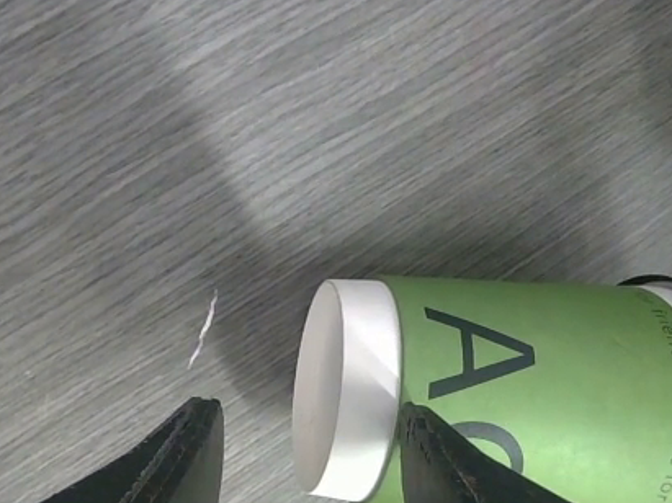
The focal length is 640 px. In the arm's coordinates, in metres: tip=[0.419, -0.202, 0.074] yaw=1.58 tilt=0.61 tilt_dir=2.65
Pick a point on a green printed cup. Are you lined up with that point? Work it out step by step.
Green printed cup: at (633, 397)
Spot straight below the gripper: (250, 332)
Gap right in the image ~ 0.080 m
Gap up in the image ~ -0.001 m
Image right, in the arm's axes = (cos(yaw), sin(yaw)) = (cos(1.58), sin(1.58)) = (-0.009, 1.000)
Image up, in the arm's axes = (-sin(yaw), cos(yaw)) = (-1.000, -0.009)
Move = gap right * image right + gap up * image up = 0.080 * (-0.009, 1.000) + (-0.001) * (-1.000, -0.009) = (0.000, 0.080) m
New position = tip + move = (0.419, -0.202) + (0.000, 0.080) = (0.419, -0.122) m
Length of the move = sqrt(0.000**2 + 0.080**2) = 0.080 m
Lined up (within 0.02 m)? 0.080 >= 0.02, so no
